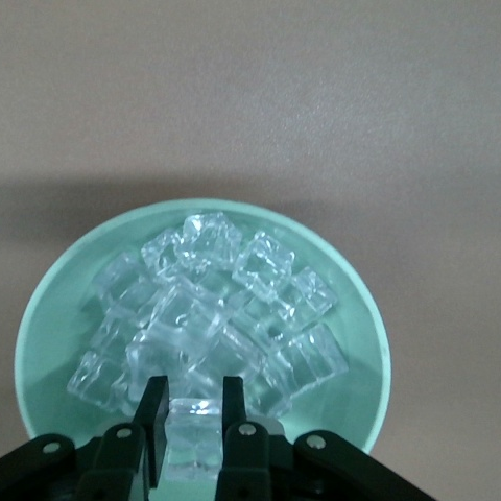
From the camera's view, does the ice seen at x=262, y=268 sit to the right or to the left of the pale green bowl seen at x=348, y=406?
Left.
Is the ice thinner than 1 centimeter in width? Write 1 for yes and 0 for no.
0
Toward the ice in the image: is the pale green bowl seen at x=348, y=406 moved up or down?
Up.
